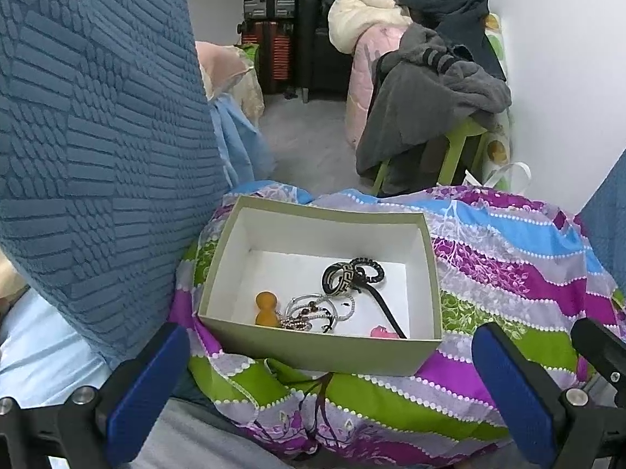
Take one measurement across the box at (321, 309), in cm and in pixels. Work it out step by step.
True span ≈ 19.7 cm
Opposite edges: (315, 370), (331, 210)
Span in the image = √((331 − 315)² + (370 − 210)²) = 161 px
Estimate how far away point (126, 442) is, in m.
0.062
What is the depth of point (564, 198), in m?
0.737
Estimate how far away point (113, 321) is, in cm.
22.3
